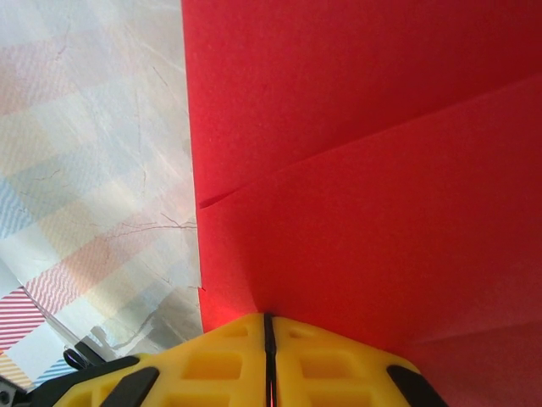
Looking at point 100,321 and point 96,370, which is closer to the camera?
point 96,370

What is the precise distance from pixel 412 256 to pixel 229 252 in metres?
0.045

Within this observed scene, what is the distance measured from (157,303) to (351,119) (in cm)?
13.1

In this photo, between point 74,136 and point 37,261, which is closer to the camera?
point 74,136

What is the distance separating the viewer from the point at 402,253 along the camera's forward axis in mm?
53

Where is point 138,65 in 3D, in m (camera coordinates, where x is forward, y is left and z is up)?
(0.068, 0.026, 0.029)

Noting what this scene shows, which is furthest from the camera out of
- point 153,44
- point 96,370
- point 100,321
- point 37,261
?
point 37,261

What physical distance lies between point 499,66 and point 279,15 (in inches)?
1.05

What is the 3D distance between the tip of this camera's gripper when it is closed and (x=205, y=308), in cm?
3.0

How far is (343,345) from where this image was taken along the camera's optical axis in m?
0.069

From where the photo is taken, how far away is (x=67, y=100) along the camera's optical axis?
9.5 centimetres

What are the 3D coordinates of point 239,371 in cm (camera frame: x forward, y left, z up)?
(6.8, 0.6, -3.4)

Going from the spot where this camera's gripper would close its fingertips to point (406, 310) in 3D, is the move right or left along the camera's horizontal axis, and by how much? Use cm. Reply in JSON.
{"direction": "right", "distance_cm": 2.3}

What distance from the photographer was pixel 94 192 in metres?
0.122

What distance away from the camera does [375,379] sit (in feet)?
0.188

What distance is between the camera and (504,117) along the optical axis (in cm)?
3.6

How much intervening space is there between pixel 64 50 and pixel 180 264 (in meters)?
0.068

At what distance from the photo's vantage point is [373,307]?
2.50 inches

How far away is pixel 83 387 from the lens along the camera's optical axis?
0.434 ft

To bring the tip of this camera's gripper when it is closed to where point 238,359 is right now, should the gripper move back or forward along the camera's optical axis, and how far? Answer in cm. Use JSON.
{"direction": "back", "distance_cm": 2.5}

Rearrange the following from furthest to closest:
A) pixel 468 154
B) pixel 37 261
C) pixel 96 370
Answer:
pixel 37 261
pixel 96 370
pixel 468 154

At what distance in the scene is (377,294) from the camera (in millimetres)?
61

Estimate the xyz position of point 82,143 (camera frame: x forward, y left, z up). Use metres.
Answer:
(0.105, 0.058, 0.019)

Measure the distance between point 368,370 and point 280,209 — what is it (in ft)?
0.110

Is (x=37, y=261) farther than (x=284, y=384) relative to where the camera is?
Yes

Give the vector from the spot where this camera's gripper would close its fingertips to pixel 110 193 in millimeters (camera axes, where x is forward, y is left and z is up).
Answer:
(20, 55, 39)

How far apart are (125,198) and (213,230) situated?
4.2cm
